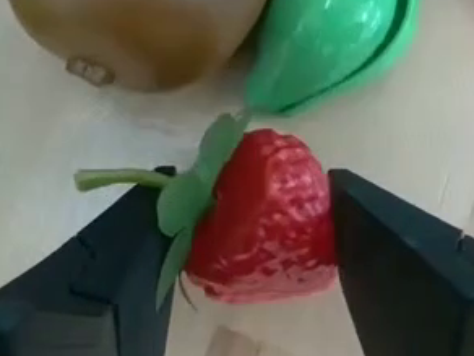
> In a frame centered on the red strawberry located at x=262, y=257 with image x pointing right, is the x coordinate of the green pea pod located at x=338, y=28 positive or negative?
Positive
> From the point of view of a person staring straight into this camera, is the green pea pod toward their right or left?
Left
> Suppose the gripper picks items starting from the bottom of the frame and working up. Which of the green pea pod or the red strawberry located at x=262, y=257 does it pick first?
The red strawberry
